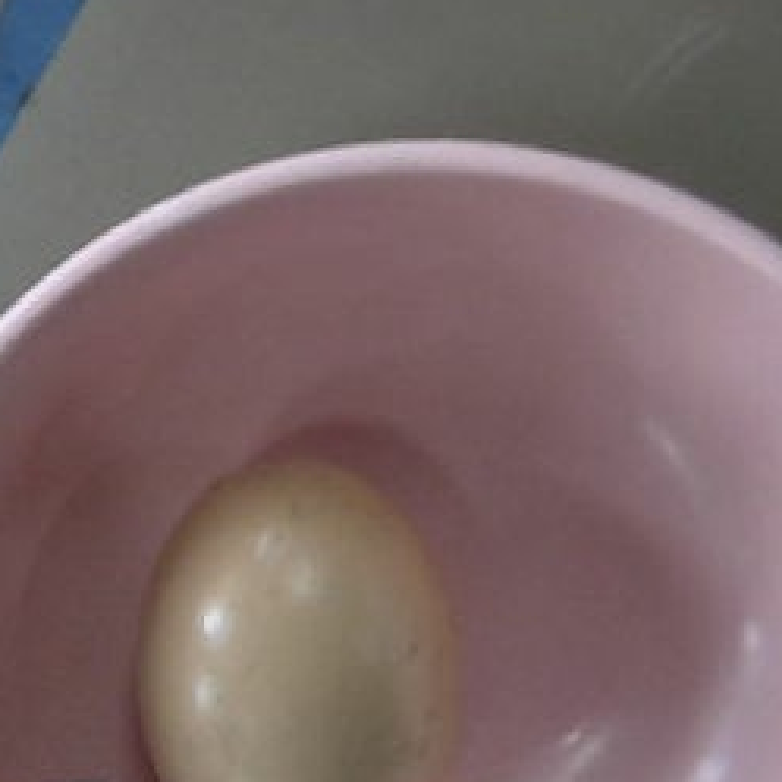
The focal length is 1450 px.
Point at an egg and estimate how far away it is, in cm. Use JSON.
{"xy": [296, 629], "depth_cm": 18.5}
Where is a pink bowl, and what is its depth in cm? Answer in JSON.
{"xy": [736, 582], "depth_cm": 19.9}
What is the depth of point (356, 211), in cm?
16.6
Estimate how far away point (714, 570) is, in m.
0.20
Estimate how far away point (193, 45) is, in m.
0.21
